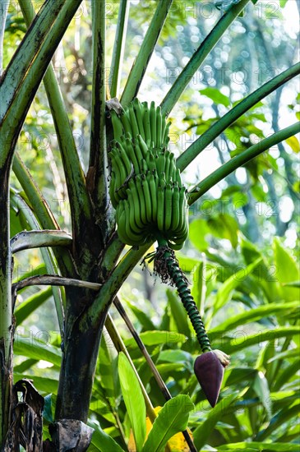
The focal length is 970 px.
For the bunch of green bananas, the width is 0.23 m.
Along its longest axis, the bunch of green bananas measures 0.45 m.
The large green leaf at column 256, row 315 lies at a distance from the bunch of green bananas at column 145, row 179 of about 1.86 m.
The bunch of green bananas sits 3.16 m from the camera.
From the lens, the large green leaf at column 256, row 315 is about 4.83 m away.
